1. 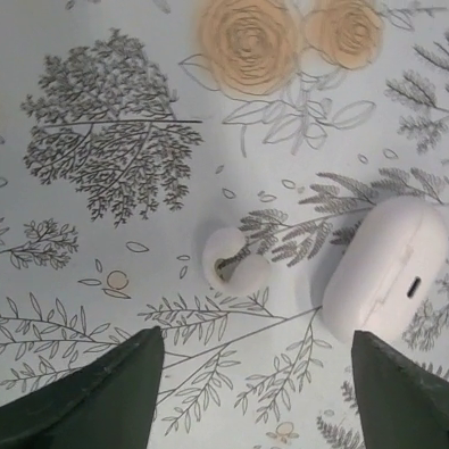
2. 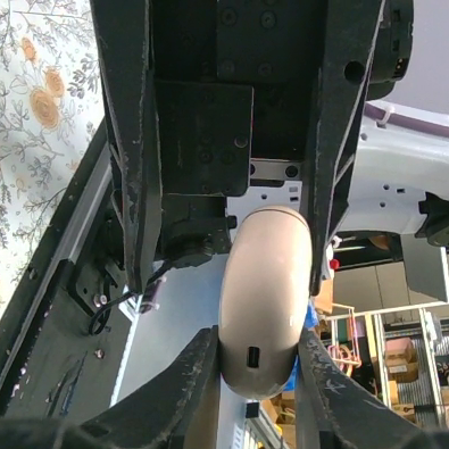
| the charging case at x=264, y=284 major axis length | 0.052 m |
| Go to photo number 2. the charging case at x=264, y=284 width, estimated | 0.022 m |
